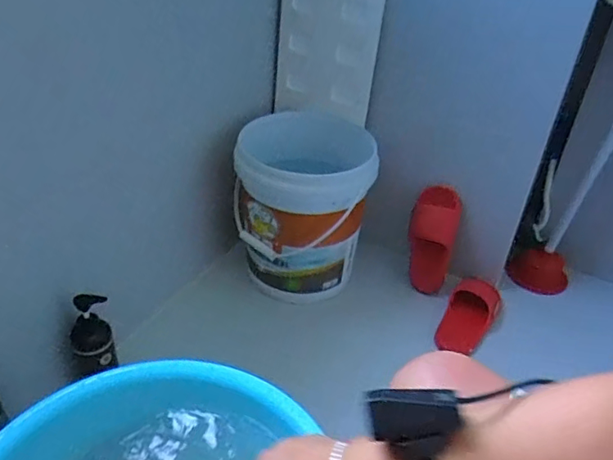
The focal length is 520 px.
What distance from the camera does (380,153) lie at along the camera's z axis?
1.157 metres

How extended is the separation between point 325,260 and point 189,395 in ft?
2.038

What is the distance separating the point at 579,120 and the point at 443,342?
2.266ft

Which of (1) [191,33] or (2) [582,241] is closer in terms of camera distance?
(1) [191,33]

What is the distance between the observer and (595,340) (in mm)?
1259

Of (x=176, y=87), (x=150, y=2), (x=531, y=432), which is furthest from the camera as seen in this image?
(x=176, y=87)

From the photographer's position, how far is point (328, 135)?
129.9 cm

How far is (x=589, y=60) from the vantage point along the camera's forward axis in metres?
1.247

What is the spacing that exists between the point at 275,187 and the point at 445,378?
0.587m

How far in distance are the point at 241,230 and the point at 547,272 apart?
794mm

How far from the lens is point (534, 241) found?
148.4 cm

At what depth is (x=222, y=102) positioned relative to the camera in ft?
4.111

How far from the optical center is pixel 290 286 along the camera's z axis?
1.221 metres

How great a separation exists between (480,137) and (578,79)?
1.000ft

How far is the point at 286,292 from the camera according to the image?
124.1 cm

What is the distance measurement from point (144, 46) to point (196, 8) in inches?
6.17

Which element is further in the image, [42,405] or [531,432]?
[42,405]

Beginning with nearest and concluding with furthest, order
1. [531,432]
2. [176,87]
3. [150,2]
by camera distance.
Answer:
[531,432] → [150,2] → [176,87]

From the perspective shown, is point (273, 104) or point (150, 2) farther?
point (273, 104)

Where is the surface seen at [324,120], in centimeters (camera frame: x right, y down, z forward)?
(4.5, -27.0, 129.0)

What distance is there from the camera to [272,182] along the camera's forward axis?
3.360 ft

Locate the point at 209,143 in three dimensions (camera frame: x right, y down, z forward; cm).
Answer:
(-23.2, -20.8, 126.5)

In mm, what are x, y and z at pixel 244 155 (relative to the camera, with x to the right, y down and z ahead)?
(-123, -149, 1040)
